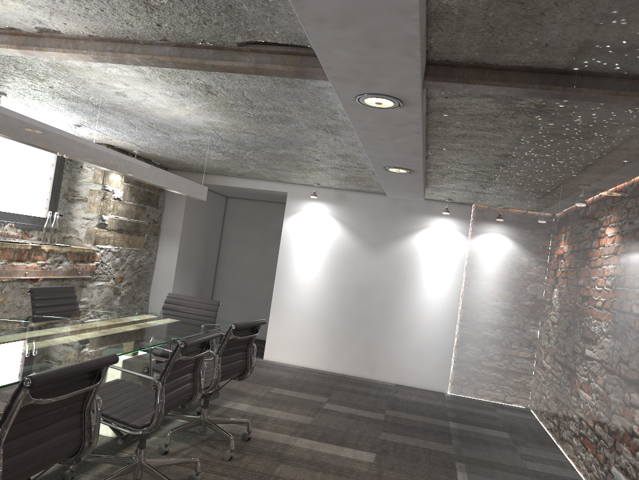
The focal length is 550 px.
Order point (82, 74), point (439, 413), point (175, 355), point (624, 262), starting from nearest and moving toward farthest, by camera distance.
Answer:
point (624, 262), point (175, 355), point (82, 74), point (439, 413)

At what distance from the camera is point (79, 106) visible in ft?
13.3

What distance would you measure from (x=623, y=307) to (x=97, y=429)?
1.88 metres

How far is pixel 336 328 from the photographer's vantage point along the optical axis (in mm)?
6501

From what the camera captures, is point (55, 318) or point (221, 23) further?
point (55, 318)

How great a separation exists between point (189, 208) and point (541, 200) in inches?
215

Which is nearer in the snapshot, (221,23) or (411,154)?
(221,23)

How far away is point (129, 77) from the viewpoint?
10.1 feet

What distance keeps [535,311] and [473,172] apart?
8.21 feet

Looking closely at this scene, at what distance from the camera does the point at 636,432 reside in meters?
1.03

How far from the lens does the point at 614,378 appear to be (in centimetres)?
117

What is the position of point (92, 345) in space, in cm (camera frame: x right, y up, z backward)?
(-114, -53, -276)

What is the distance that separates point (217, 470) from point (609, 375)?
8.45 feet

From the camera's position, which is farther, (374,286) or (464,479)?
(374,286)

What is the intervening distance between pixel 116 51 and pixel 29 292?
77.5 inches

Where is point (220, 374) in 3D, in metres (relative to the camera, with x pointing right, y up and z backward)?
(-0.60, -0.81, -3.37)

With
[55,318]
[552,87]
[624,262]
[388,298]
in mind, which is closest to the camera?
[624,262]

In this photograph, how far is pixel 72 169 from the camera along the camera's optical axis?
573cm

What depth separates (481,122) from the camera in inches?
117

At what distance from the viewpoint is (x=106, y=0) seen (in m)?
2.09

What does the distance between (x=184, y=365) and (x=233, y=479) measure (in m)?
0.80

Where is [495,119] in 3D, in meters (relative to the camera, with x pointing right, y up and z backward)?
(0.92, 0.63, -2.89)

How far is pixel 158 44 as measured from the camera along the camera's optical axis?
2.46 metres
